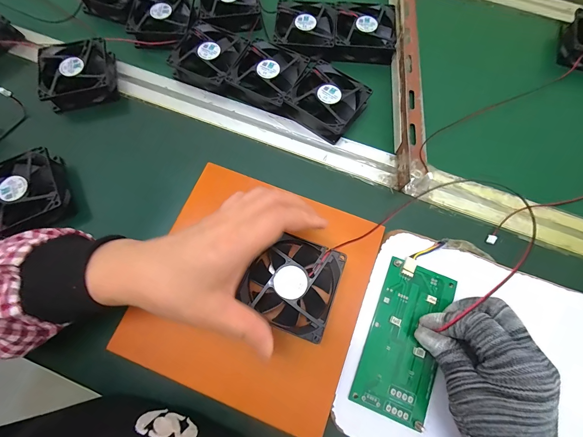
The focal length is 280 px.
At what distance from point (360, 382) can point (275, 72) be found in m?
0.348

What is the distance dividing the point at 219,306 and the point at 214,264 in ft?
0.104

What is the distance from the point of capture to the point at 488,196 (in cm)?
31.9

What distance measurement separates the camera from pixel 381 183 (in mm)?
325

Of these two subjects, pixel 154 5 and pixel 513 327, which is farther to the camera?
pixel 154 5

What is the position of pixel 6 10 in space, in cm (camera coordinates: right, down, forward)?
(-45.9, -33.5, 45.2)

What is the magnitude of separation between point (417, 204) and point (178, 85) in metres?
0.334

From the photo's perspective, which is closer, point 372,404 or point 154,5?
point 372,404

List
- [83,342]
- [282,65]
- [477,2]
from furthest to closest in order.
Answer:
[477,2], [282,65], [83,342]

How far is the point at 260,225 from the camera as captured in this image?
0.667ft

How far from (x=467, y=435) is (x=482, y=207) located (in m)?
0.222

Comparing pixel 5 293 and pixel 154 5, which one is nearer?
pixel 5 293

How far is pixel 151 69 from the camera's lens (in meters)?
0.419

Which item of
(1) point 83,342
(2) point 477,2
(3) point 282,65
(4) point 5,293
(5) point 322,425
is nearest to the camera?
(4) point 5,293

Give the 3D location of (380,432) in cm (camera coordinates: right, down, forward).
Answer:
(7.6, 18.1, 23.8)

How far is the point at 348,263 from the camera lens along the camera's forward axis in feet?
0.897

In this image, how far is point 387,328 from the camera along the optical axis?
260 mm

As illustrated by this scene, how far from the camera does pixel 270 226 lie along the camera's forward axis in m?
0.203

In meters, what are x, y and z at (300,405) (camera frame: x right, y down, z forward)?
(0.007, 0.160, 0.239)

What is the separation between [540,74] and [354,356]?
0.479 metres

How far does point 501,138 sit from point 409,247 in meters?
0.331

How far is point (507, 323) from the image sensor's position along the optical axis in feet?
0.689

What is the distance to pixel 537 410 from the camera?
176 millimetres
